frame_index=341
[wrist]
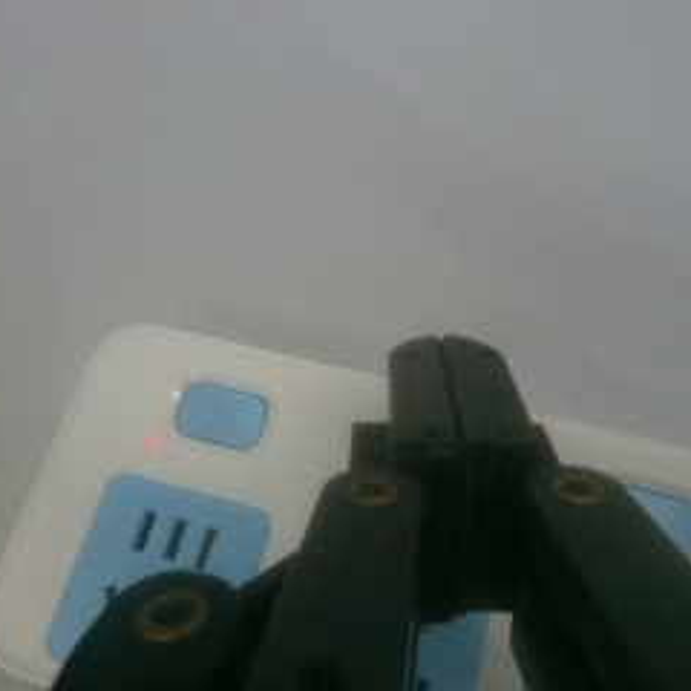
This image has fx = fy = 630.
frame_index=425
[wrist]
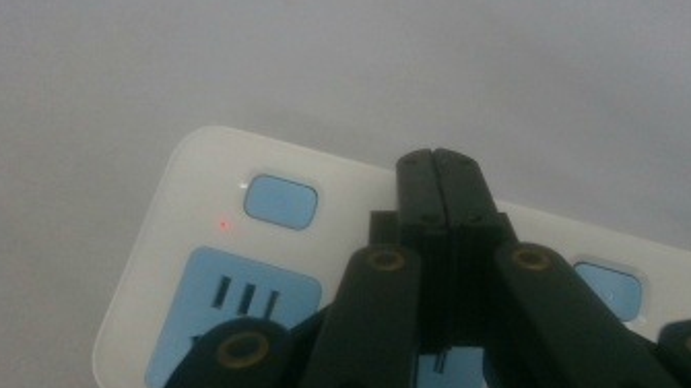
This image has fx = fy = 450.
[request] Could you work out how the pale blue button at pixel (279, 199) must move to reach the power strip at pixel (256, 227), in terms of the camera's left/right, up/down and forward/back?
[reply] Left: 0.5 centimetres, then down: 0.7 centimetres, then back: 0.2 centimetres.
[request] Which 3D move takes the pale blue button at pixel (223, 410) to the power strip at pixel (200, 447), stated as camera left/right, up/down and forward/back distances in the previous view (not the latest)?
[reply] Left: 0.4 centimetres, then down: 0.7 centimetres, then back: 0.2 centimetres.
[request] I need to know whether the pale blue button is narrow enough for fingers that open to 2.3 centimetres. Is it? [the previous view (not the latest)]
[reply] Yes.
